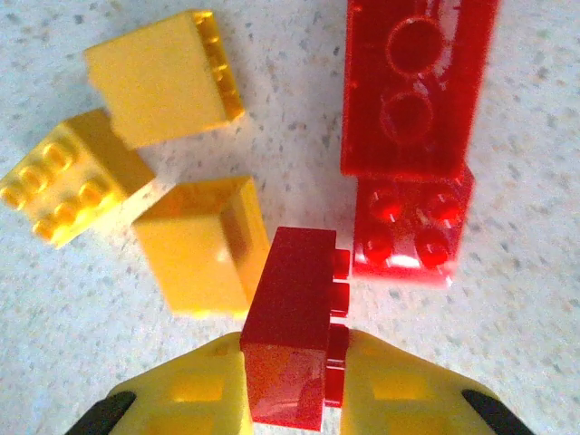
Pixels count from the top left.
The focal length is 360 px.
How much depth separates the surface at x=463, y=299 from the surface at x=115, y=235?
Options: 0.02 m | 0.04 m | 0.06 m
Answer:
0.02 m
What's the distance to the red lego seen at x=292, y=331 from the camera position?
Options: 0.16 m | 0.32 m | 0.04 m | 0.08 m
Answer:
0.08 m
Give the depth of the surface at x=508, y=326 relative to the camera.
Options: 0.08 m | 0.14 m
Answer:
0.14 m
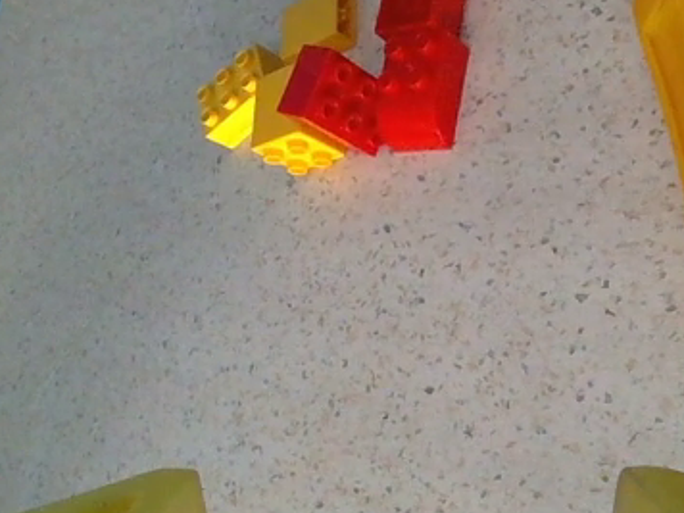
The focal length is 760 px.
What's the distance to the surface at x=594, y=37 from the camera position?
Options: 0.15 m | 0.28 m
Answer:
0.28 m
Give the depth of the surface at x=512, y=364 relative to the camera.
Options: 0.27 m | 0.53 m
Answer:
0.27 m
